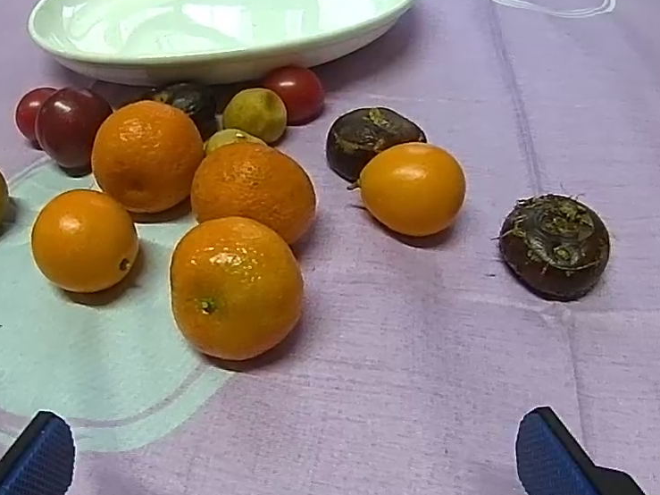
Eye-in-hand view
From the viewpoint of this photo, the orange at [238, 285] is 0.154 metres away.
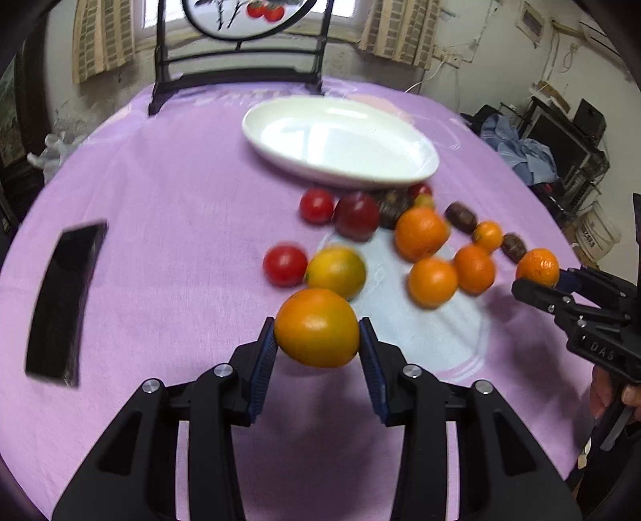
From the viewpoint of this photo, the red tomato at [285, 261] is 0.156 metres away.
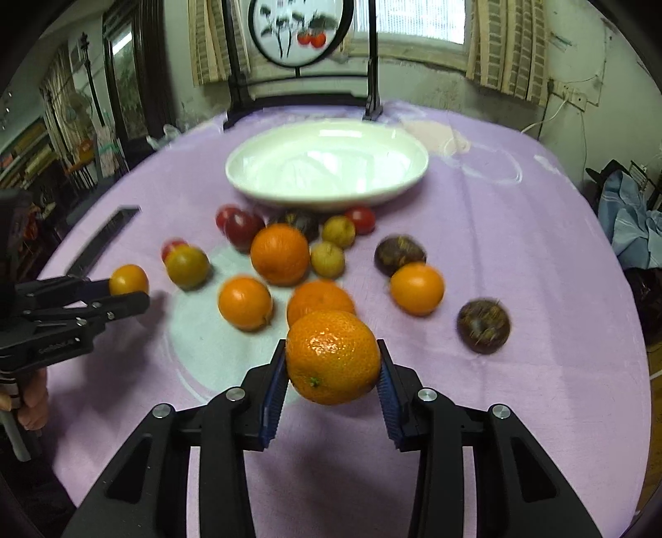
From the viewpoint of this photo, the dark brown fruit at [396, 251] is 0.193 metres away.
